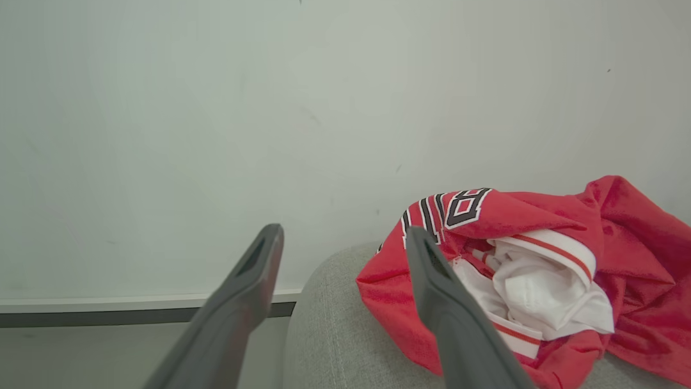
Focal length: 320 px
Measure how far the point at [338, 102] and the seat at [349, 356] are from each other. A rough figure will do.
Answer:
0.39 metres
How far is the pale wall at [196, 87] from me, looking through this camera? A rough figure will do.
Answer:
0.47 metres
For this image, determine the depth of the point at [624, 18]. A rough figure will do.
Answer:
0.52 metres
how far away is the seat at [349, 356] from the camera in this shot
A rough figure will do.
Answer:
0.22 metres
